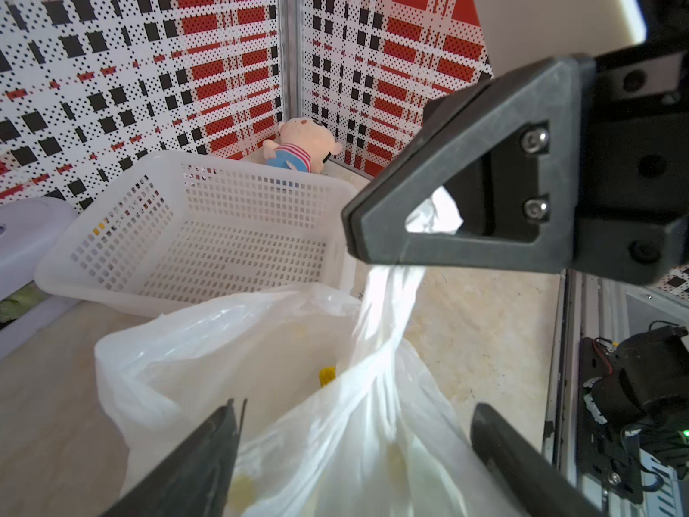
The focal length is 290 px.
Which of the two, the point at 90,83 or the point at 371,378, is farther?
the point at 90,83

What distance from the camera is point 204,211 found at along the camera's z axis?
532mm

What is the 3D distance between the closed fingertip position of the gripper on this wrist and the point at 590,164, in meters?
0.114

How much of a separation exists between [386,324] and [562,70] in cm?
9.0

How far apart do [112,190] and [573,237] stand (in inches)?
20.28

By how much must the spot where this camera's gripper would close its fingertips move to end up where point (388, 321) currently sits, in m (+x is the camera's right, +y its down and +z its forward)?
(0.013, -0.029, 0.005)

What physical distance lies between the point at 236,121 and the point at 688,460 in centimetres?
91.7

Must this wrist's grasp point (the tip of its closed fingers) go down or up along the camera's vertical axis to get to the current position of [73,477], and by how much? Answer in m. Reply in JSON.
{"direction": "down", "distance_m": 0.161}

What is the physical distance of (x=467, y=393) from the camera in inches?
15.71

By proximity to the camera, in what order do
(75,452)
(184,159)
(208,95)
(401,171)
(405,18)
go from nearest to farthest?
(401,171) < (75,452) < (184,159) < (405,18) < (208,95)

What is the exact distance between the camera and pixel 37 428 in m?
0.329

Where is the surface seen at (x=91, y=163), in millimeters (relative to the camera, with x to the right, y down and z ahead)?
(-400, -141, 469)

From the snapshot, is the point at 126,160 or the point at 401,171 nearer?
the point at 401,171

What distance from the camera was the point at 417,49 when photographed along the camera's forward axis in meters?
0.542

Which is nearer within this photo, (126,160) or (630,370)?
(630,370)

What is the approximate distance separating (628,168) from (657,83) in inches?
0.91

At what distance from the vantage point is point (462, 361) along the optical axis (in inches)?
16.85

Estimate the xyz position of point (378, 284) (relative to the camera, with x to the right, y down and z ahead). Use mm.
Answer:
(12, 8, 98)

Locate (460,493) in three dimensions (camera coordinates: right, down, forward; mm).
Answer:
(32, 61, 80)

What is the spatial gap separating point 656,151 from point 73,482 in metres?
0.494

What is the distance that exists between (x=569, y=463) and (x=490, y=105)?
1.494 feet

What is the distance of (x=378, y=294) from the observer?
0.325ft

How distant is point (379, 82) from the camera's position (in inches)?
24.24

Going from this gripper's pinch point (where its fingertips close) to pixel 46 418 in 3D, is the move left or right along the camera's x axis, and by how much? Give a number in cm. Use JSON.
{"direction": "left", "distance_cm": 33.6}

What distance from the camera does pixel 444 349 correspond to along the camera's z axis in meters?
0.437

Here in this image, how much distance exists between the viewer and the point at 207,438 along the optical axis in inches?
3.13

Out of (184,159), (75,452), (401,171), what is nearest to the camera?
(401,171)
